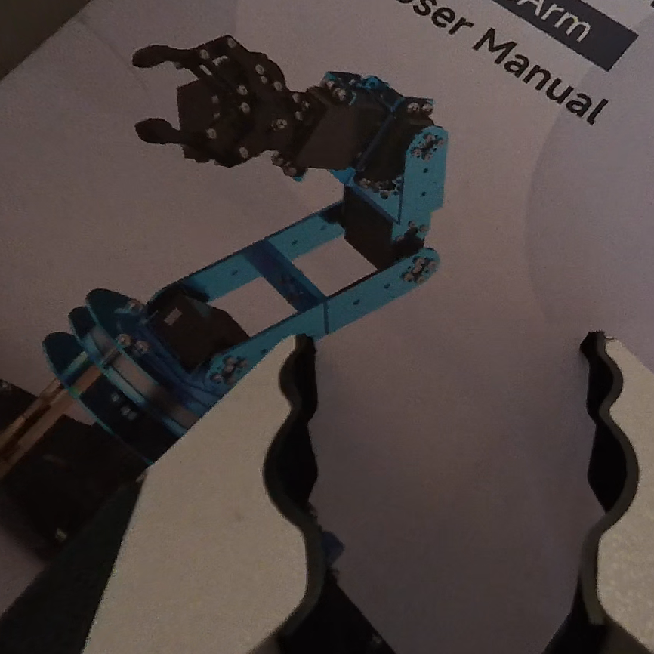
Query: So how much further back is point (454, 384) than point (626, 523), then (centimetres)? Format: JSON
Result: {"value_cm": 7.5}
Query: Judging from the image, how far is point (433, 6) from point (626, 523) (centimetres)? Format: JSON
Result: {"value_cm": 17.0}
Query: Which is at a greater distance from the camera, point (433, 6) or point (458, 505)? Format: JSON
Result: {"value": "point (433, 6)"}
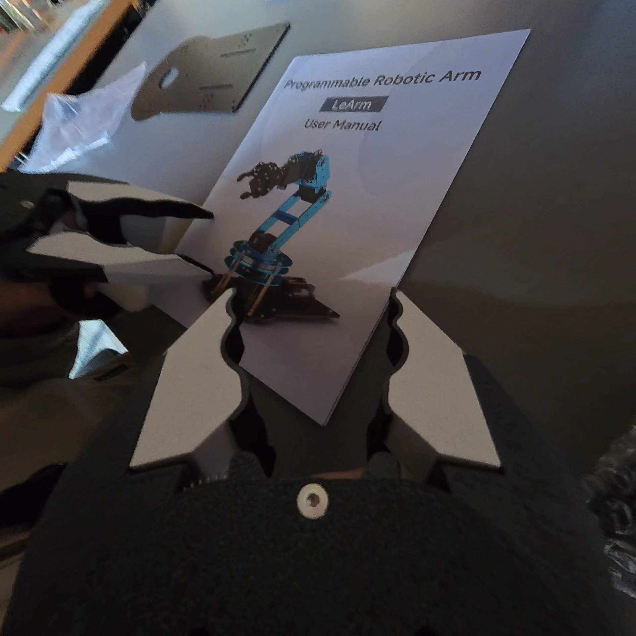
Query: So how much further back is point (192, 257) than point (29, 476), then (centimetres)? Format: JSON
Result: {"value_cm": 7.5}
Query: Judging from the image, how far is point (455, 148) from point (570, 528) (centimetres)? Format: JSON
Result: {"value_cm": 19.6}
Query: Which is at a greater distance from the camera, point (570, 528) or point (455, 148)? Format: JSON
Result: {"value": "point (455, 148)"}
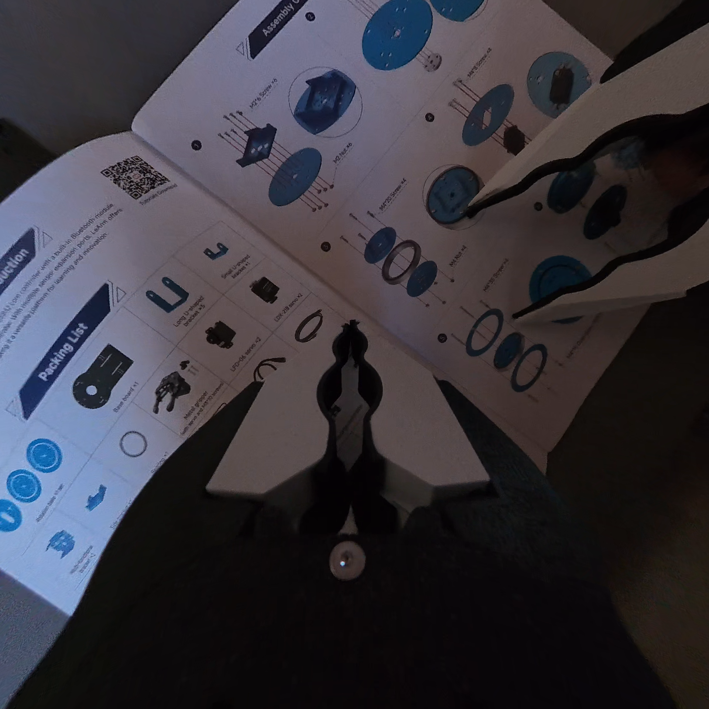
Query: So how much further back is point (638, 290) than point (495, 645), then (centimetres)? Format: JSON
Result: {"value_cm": 8.7}
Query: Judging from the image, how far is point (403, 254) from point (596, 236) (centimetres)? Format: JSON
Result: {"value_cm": 11.7}
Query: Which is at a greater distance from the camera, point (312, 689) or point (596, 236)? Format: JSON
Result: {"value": "point (596, 236)"}
